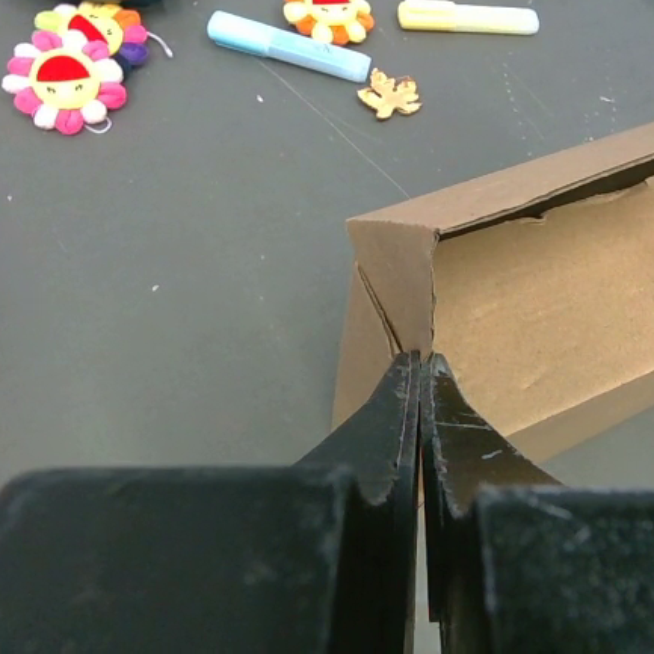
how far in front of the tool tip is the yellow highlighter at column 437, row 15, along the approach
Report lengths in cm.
38.9 cm

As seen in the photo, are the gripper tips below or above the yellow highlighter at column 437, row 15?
Below

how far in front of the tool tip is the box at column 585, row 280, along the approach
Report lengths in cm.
3.5 cm

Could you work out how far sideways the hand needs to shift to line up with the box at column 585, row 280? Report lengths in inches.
Right 1.9 in

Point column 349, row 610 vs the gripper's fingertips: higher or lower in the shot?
Lower

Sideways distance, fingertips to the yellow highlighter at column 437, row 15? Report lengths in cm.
Right 1.1 cm

